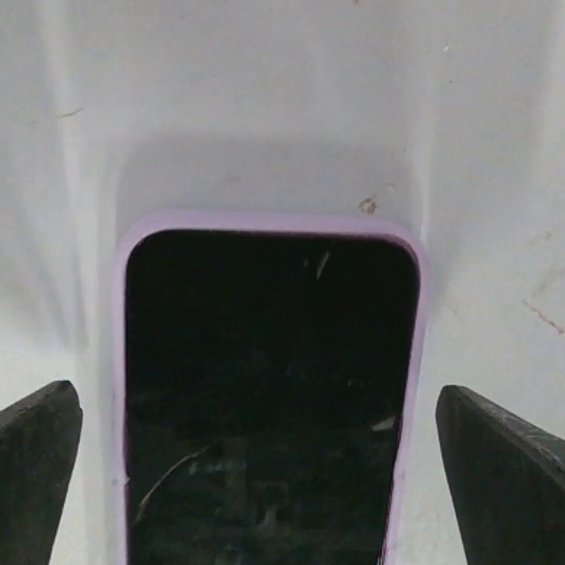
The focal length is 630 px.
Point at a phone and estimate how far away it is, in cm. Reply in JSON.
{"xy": [269, 305], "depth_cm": 15.1}
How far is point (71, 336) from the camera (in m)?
0.158
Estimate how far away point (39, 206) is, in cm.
14.8
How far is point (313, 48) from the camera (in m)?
0.141
